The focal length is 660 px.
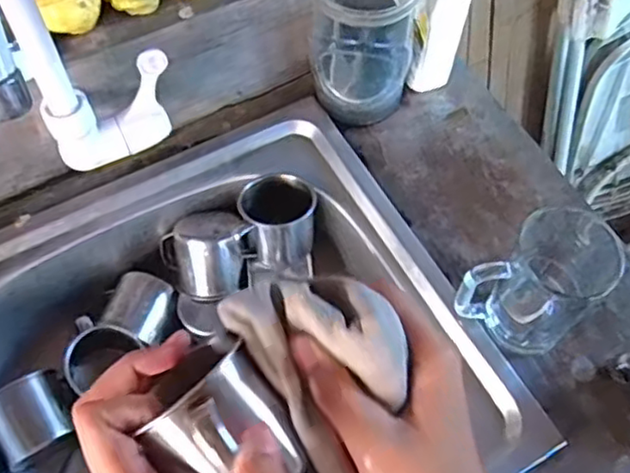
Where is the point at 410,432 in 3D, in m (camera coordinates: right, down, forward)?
(0.040, 0.083, 0.282)

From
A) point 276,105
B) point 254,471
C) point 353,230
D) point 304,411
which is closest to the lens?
point 254,471

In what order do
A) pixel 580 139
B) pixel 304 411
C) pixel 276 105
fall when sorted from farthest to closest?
pixel 580 139, pixel 276 105, pixel 304 411

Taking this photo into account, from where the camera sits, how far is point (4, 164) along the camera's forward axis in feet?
1.990

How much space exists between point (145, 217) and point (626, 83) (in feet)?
2.319

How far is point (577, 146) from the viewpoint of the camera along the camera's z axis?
38.94 inches

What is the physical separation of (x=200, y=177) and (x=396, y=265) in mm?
208

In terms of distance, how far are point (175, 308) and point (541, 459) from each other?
1.162ft

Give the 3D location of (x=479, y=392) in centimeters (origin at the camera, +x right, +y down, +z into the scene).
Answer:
(13.3, 12.5, 53.4)

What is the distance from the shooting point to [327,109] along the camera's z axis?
2.190ft

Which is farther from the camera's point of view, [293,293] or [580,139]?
[580,139]

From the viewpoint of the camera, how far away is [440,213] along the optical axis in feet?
2.027

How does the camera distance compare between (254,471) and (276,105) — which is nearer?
(254,471)

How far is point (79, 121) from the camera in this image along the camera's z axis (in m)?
0.519

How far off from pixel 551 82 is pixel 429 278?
51.2cm

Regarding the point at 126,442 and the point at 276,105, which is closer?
the point at 126,442

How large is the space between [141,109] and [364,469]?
1.231 feet

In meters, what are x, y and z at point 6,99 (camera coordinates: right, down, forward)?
(-0.134, -0.060, 0.295)

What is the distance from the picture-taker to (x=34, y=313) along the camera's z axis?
24.70 inches

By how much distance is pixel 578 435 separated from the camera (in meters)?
0.516

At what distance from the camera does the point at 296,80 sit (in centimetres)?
68.8

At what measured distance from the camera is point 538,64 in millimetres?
929

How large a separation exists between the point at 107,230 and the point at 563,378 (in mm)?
433
